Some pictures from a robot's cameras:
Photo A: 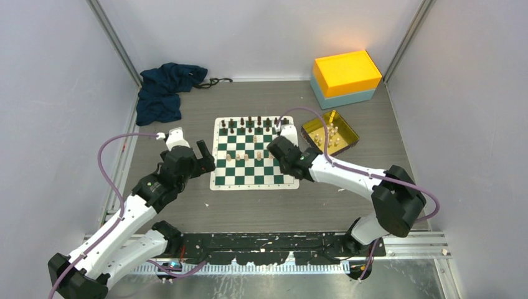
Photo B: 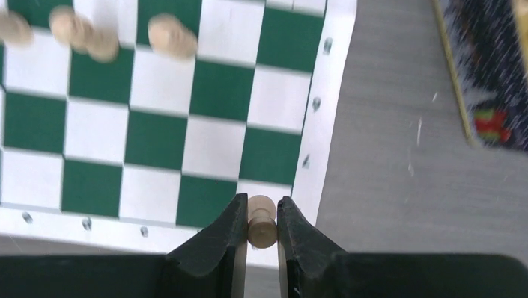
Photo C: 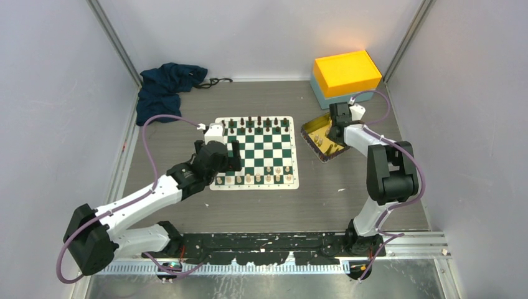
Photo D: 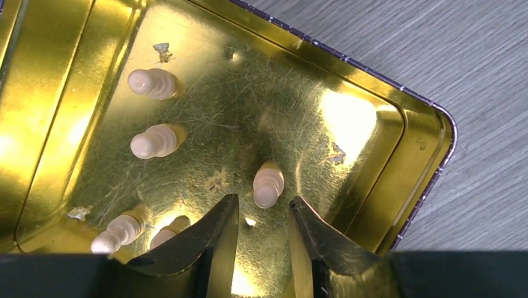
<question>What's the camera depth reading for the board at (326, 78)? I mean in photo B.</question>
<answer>0.209 m</answer>
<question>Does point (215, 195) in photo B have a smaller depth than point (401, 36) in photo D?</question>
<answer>No</answer>
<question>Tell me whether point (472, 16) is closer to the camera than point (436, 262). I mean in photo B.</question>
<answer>No</answer>
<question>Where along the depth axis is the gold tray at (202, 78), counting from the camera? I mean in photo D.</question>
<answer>0.166 m</answer>
